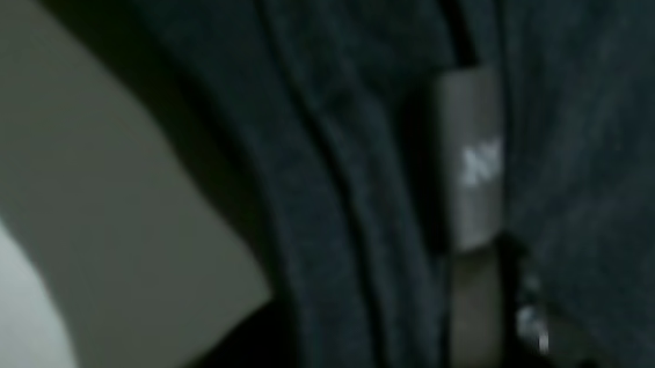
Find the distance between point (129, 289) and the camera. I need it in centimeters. 10.3
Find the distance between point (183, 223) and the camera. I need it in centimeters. 10.7
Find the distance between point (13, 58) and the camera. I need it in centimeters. 10.1
